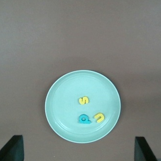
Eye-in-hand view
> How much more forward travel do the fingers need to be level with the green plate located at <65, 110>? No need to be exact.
35 cm.
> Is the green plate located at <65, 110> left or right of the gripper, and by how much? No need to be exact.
Left by 6 cm.
